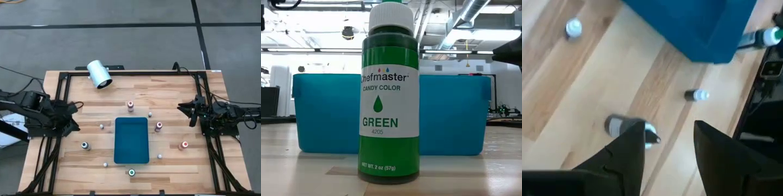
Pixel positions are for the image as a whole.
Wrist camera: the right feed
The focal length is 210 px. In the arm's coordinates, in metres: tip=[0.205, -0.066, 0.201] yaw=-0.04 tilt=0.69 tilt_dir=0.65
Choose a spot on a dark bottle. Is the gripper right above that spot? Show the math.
Dark bottle: pixel (619, 125)
Going straight down, the gripper lands at: (576, 117)
Error right in the picture: about 0.042 m
Error up in the picture: about -0.009 m
Picture right, in the arm's axes = (cos(yaw), sin(yaw)) = (cos(-0.04), sin(-0.04)) = (0.999, -0.040)
Picture up, in the arm's axes = (-sin(yaw), cos(yaw)) = (0.040, 0.999)
Move = error right * picture right + error up * picture up = 0.042 * (0.999, -0.040) + (-0.009) * (0.040, 0.999) = (0.042, -0.011) m
New position = tip + move = (0.205, -0.066) + (0.042, -0.011) = (0.247, -0.077) m
Distance to move = sqrt(0.042^2 + (-0.011)^2) = 0.043 m
Lined up (within 0.02 m)? 0.043 >= 0.02, so no
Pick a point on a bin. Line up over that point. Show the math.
Bin: pixel (683, 6)
Going straight down, the gripper lands at: (576, 117)
Error right in the picture: about 0.175 m
Error up in the picture: about 0.191 m
Picture right, in the arm's axes = (cos(yaw), sin(yaw)) = (cos(-0.04), sin(-0.04)) = (0.999, -0.040)
Picture up, in the arm's axes = (-sin(yaw), cos(yaw)) = (0.040, 0.999)
Move = error right * picture right + error up * picture up = 0.175 * (0.999, -0.040) + 0.191 * (0.040, 0.999) = (0.182, 0.184) m
New position = tip + move = (0.205, -0.066) + (0.182, 0.184) = (0.387, 0.118) m
Distance to move = sqrt(0.182^2 + 0.184^2) = 0.259 m
Lined up before moving (within 0.02 m)? 0.259 >= 0.02, so no
